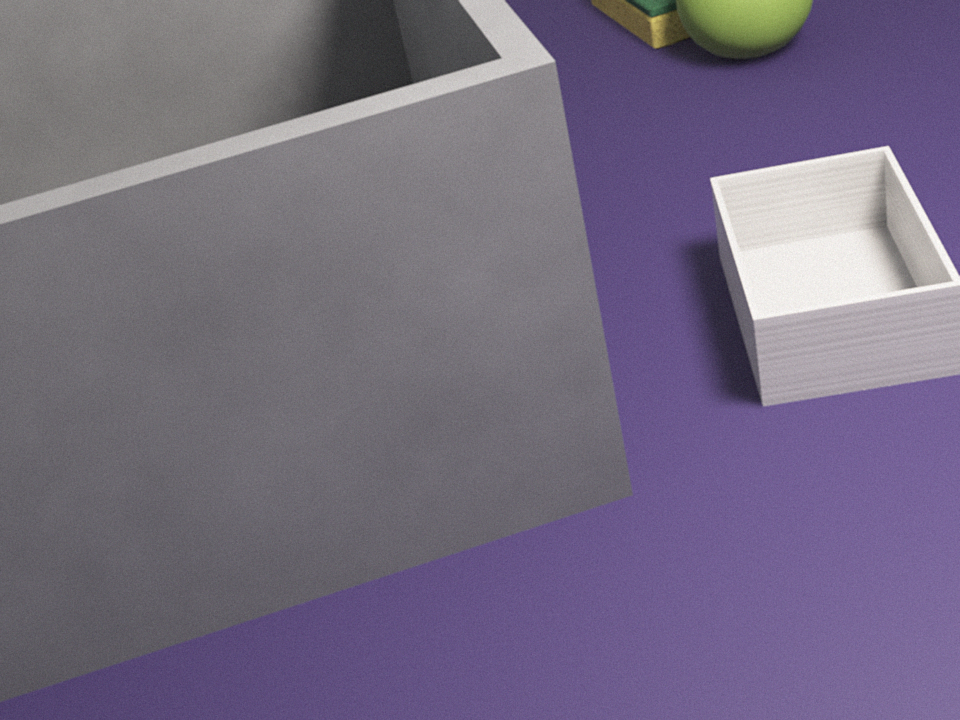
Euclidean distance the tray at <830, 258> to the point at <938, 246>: 7.8 centimetres.
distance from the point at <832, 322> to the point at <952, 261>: 10.4 centimetres.
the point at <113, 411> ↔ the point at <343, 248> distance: 8.9 centimetres.
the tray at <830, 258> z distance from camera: 61.9 centimetres.
